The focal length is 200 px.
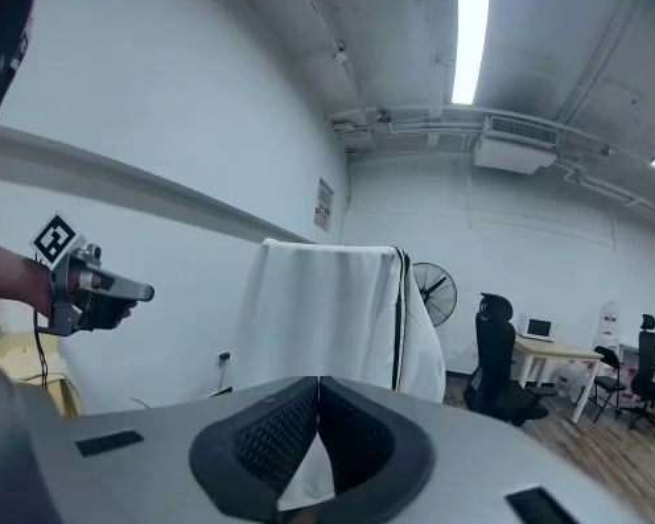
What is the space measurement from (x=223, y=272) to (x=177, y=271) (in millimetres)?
358

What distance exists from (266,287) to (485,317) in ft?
4.84

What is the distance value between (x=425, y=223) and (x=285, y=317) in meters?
2.78

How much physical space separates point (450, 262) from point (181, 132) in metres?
2.97

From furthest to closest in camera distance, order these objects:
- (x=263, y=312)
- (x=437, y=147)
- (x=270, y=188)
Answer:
(x=437, y=147) → (x=270, y=188) → (x=263, y=312)

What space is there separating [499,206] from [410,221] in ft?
4.26

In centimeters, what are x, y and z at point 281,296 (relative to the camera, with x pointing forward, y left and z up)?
(32.1, 7.5, -5.6)

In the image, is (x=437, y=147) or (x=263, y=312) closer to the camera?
(x=263, y=312)

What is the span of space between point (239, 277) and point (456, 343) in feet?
8.90

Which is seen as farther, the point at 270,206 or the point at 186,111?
the point at 270,206

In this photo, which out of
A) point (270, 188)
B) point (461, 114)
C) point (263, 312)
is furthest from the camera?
point (461, 114)

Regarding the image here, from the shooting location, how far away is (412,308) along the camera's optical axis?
310mm

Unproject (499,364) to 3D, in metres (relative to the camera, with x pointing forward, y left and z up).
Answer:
(0.929, -1.083, -0.618)

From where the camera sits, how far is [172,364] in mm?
963

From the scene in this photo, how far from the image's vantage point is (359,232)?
2.95m

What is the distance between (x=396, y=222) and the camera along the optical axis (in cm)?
277.1

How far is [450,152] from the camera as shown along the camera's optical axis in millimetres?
2507

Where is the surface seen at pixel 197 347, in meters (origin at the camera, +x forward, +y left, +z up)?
(1.146, 0.891, -0.574)

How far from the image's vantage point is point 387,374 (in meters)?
0.28

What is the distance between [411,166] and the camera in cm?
276.6

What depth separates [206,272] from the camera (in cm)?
122.3

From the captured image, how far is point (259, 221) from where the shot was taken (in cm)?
152.9

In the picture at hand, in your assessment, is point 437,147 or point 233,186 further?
point 437,147
